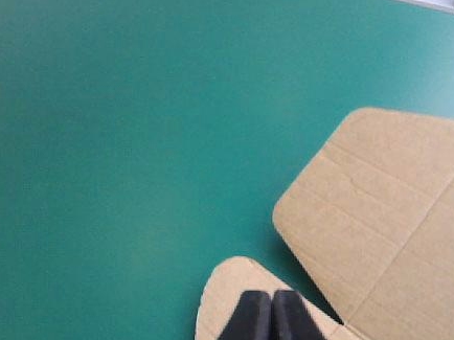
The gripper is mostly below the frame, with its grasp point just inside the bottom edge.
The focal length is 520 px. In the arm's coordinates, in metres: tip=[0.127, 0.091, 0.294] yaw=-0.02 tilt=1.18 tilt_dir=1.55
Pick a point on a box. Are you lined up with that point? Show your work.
Box: at (433, 236)
Where the gripper would land if lowered straight down: below the picture
Error right in the picture ≈ 0.109 m
Error up in the picture ≈ 0.160 m
Picture right, in the arm's axes = (cos(yaw), sin(yaw)) = (cos(-0.02), sin(-0.02)) = (1.000, -0.020)
Picture up, in the arm's axes = (-sin(yaw), cos(yaw)) = (0.020, 1.000)
Move = error right × picture right + error up × picture up = 0.109 × (1.000, -0.020) + 0.160 × (0.020, 1.000) = (0.112, 0.158) m
New position = tip + move = (0.127, 0.091) + (0.112, 0.158) = (0.239, 0.249) m
Distance to move = √(0.112² + 0.158²) = 0.194 m
Lined up (within 0.02 m)? 0.194 ≥ 0.02, so no
